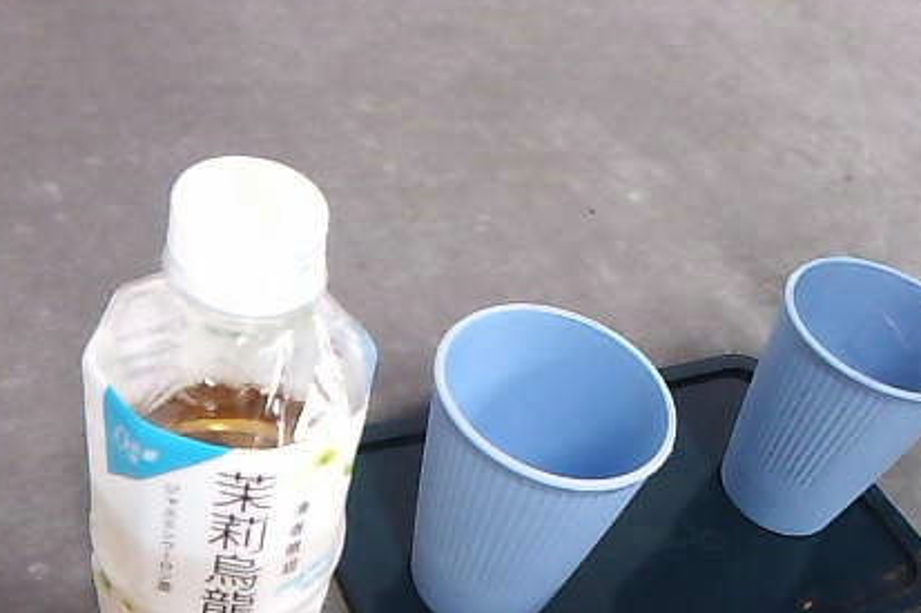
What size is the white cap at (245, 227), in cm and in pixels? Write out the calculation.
Actual span ≈ 3.3 cm
Edges: (242, 315), (248, 157)
Span in the image = √((248 - 242)² + (315 - 157)²) = 158 px
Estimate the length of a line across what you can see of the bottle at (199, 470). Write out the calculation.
Actual span ≈ 5.7 cm
Edges: (89, 451), (344, 495)
Span in the image = √((344 - 89)² + (495 - 451)²) = 259 px
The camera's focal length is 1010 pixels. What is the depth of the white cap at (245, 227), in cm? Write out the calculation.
Depth = focal length · actual span / span in the image = 1010 · 3.3 / 158 = 21.1 cm
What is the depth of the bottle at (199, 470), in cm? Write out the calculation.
Depth = focal length · actual span / span in the image = 1010 · 5.7 / 259 = 22.2 cm
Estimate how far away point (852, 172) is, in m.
0.747
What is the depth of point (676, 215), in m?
0.647
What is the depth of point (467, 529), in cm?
34.1
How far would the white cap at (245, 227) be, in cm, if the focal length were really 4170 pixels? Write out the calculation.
Depth = focal length · actual span / span in the image = 4170 · 3.3 / 158 = 87.1 cm
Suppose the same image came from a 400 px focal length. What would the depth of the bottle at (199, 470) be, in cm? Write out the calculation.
Depth = focal length · actual span / span in the image = 400 · 5.7 / 259 = 8.8 cm
